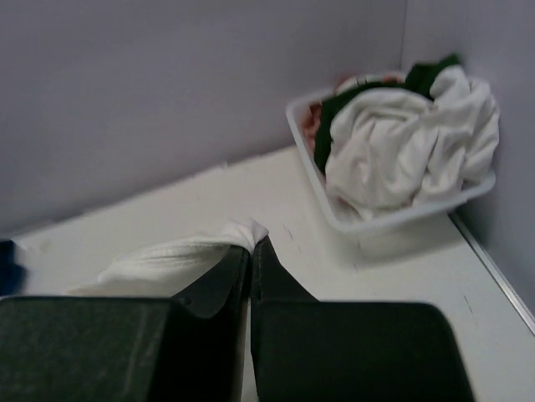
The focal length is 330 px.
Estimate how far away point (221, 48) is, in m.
0.587
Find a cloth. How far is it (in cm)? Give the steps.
Pixel: (407, 148)
Edges: (395, 87), (426, 201)
Size in the image = √((426 − 395)² + (201 − 87)²) = 118 px
Real size ≈ 18.0 cm
Depth = focal length × real size / size in the image = 330 × 18.0 / 118 = 50.3 cm
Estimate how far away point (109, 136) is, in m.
0.675
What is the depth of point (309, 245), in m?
0.604
